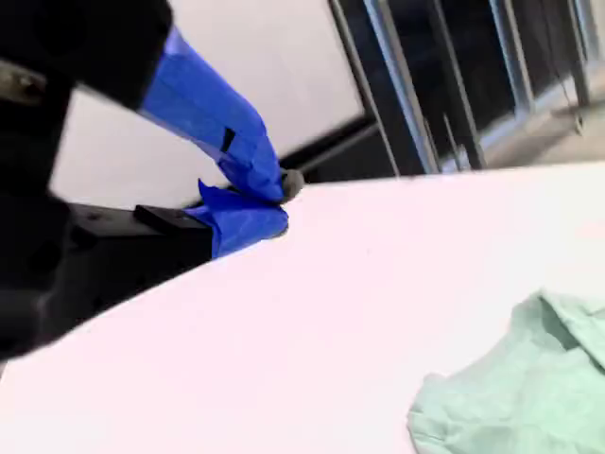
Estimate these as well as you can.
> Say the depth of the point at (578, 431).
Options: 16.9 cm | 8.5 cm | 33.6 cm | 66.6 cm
16.9 cm
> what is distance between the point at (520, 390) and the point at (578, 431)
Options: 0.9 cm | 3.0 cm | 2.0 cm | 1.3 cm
3.0 cm
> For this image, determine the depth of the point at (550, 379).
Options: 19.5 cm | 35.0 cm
19.5 cm
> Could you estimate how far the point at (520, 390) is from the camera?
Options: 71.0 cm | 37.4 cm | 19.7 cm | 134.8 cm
19.7 cm
